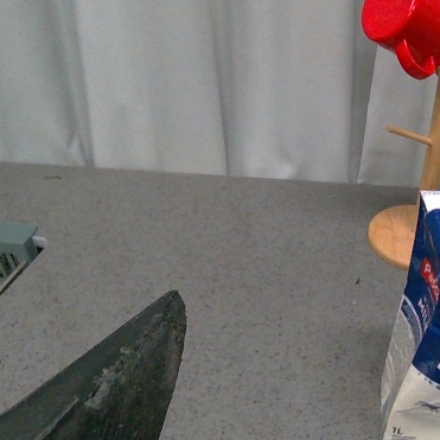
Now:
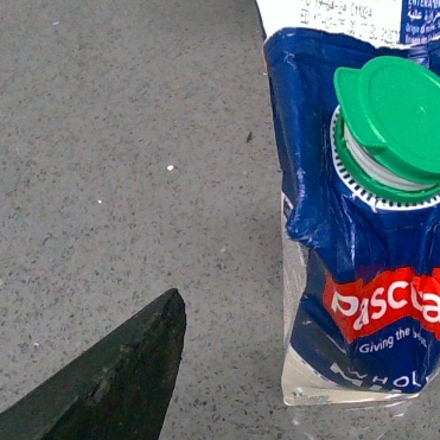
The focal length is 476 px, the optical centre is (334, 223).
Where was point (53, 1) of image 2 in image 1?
[229, 186]
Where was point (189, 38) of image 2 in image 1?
[316, 216]
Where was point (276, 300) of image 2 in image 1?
[375, 383]
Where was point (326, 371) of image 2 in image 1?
[434, 372]
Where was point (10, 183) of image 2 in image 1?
[201, 290]
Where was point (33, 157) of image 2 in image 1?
[217, 276]
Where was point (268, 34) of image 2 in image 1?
[428, 210]
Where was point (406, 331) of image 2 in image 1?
out of view
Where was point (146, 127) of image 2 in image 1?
[289, 267]
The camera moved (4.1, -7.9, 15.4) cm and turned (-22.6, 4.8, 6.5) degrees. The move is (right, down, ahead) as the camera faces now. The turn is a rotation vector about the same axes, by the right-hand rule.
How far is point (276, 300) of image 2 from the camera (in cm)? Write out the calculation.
In image 1: (375, 383)
Lens distortion: small
Without the rotation = (375, 383) rotated by (22.6, -4.8, -6.5) degrees = (340, 186)
Shift in y = 186 - 300 = -114 px
Pixels from centre = 186 - 223 = -37 px
Depth = (focal length * move down - pixels from centre * move ahead) / shift = (476 * (-7.9) - (-37) * 15.4) / (-114) = (-3760.4 - (-569.8)) / (-114) = -3190.6 / (-114) = 28.0 cm
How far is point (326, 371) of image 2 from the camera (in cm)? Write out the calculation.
In image 1: (434, 372)
Lens distortion: small
Without the rotation = (434, 372) rotated by (22.6, -4.8, -6.5) degrees = (395, 170)
Shift in y = 170 - 371 = -201 px
Pixels from centre = 170 - 223 = -53 px
Depth = (focal length * move down - pixels from centre * move ahead) / shift = (476 * (-7.9) - (-53) * 15.4) / (-201) = (-3760.4 - (-816.2)) / (-201) = -2944.2 / (-201) = 14.6 cm
